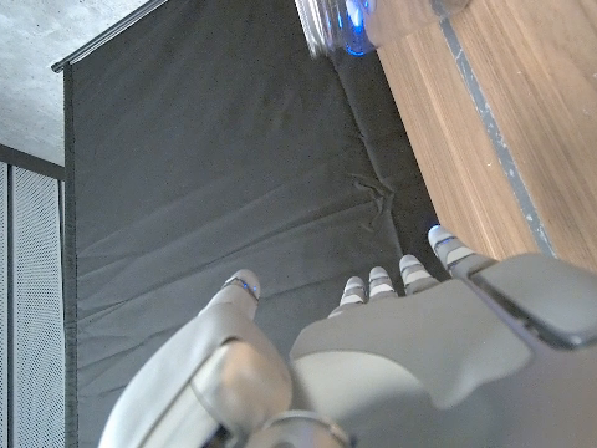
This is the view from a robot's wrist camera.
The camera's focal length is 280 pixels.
Could you estimate how far the jar @ (353, 19) is from the camera? (in centimeters)
17.5 centimeters.
How far back from the lens is the spot at (571, 64)? (in centimeters)
13.8 centimeters.
When you look at this photo, can you tell me which of the two, the spot at (131, 50) or the spot at (217, 280), is positioned farther away from the camera that took it?
The spot at (131, 50).
Tell me which of the spot at (153, 208) and the spot at (77, 96) sits nearer to the lens.
The spot at (153, 208).
Tell me the distance from the camera to the spot at (207, 37). (in centimeters)
69.9 centimeters.
What's the depth of the spot at (524, 96) in this frame? (in centimeters)
17.8 centimeters.
How much is the distance from the spot at (524, 96) to the jar @ (353, 19)? (in centimeters)
12.5 centimeters.
Distance, the spot at (153, 208) to the spot at (131, 50)? (in centimeters)
42.7 centimeters.
